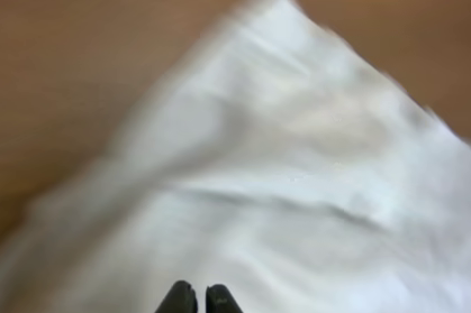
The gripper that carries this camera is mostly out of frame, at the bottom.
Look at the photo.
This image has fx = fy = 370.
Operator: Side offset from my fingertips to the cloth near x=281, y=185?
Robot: 2.2 inches right
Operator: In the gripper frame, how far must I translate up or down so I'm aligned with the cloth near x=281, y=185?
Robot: 2.0 inches down
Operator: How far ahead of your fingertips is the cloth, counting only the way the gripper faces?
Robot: 6.1 inches
